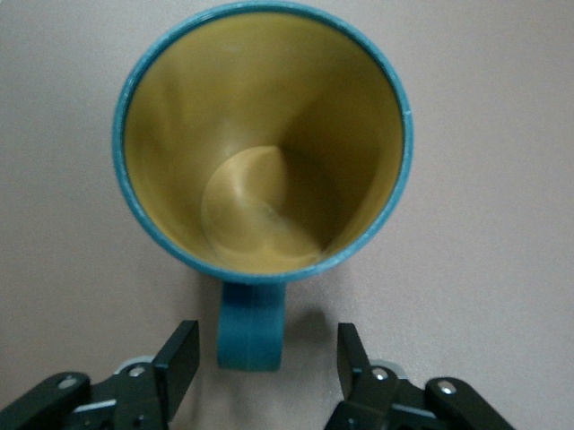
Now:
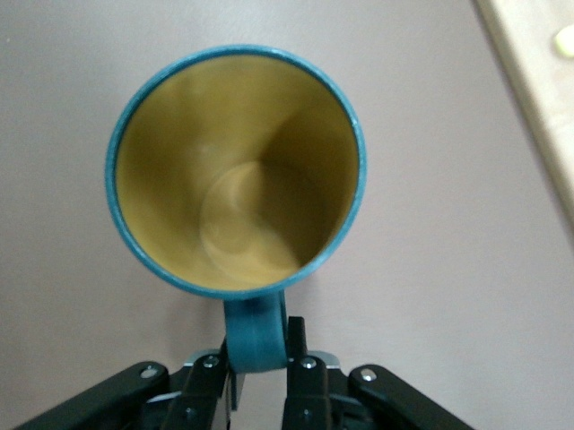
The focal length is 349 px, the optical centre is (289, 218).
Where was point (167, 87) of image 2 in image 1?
moved
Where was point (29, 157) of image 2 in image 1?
[25, 135]
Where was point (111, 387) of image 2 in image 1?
on the gripper
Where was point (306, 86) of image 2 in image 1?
moved
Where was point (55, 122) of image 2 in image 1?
[56, 93]
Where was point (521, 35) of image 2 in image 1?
out of view
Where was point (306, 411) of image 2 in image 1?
on the gripper
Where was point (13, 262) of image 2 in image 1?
[8, 265]
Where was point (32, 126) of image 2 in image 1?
[29, 99]
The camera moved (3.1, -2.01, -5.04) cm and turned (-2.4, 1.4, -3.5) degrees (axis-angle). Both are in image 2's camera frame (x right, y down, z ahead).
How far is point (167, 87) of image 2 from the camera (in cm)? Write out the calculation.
Same point in image 1: it moved, so can't triangulate
Depth ≈ 11.4 cm
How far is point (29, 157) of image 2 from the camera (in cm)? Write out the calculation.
Same point in image 1: (25, 135)
Lens distortion: small
With the camera's turn undone = (25, 135) rotated by (2.4, -1.4, 3.5) degrees = (14, 101)
Shift in y = 101 - 157 = -56 px
Pixels from centre = 101 - 218 = -117 px
Depth = (focal length * move down - pixels from centre * move ahead) / shift = (349 * (-2.01) - (-117) * (-5.04)) / (-56) = (-701.49 - 589.68) / (-56) = -1291.17 / (-56) = 23.1 cm
